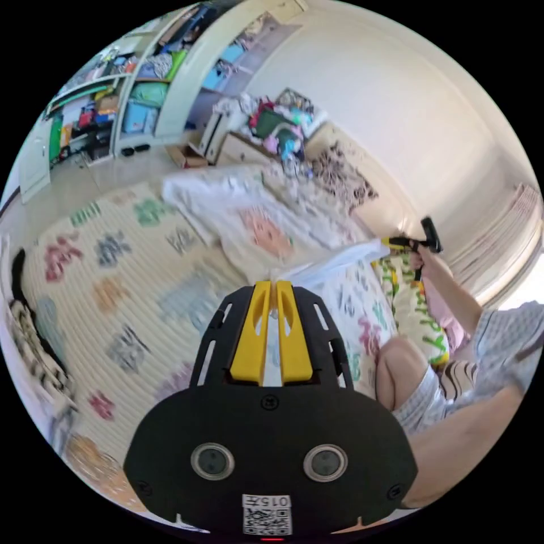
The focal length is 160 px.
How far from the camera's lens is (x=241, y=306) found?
3.70 inches

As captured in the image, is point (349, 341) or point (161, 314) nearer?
point (161, 314)

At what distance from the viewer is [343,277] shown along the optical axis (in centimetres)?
70.5

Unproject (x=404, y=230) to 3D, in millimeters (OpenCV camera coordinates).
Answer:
(1642, -578, 1533)

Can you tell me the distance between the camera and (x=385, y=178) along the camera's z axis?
1333 mm

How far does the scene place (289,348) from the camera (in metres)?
0.071

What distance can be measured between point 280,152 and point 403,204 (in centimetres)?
153.4

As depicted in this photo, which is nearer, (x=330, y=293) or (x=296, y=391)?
(x=296, y=391)

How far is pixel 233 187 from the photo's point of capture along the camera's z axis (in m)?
0.630

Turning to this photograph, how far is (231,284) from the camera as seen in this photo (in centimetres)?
36.9

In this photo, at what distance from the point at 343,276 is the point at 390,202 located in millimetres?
1537

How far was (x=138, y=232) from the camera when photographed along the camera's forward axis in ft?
0.978

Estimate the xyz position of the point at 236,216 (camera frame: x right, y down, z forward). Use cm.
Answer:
(-13.1, -21.1, 52.4)

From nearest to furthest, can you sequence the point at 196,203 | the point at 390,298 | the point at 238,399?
the point at 238,399
the point at 196,203
the point at 390,298

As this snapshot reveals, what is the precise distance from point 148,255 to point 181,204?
0.221 metres

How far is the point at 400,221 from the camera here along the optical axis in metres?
1.503

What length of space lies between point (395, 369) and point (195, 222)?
0.834 metres

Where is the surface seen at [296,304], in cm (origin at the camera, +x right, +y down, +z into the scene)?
(1.4, 1.7, 9.7)

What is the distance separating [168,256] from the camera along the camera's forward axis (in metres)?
0.316

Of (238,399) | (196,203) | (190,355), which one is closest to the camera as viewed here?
(238,399)

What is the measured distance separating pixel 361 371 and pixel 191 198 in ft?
2.722

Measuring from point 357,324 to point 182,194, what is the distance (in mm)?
810
